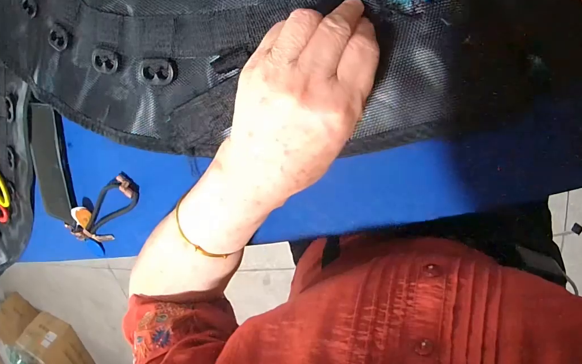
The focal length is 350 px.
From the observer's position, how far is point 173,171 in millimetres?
326

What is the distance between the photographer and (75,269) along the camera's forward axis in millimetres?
1978

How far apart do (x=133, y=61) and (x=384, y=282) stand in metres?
0.289

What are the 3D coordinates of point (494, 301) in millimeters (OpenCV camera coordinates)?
(136, 82, 194)

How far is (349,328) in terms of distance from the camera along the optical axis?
0.718ft

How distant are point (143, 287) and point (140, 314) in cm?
2.9

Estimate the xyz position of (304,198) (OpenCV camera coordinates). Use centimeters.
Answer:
(1.1, 1.4, 29.5)

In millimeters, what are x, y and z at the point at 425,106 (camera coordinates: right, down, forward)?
(100, -57, 241)

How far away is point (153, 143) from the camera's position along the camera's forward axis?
315 millimetres

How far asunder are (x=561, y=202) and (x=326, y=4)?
3.560 ft

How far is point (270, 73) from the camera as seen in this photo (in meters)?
0.189

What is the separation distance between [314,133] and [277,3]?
0.116 m

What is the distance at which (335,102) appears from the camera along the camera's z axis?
0.596ft

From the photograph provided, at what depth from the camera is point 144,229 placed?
37.6 cm

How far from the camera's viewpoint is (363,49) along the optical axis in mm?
187

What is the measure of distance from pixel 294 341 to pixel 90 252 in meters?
0.348

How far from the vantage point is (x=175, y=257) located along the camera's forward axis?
0.937 ft
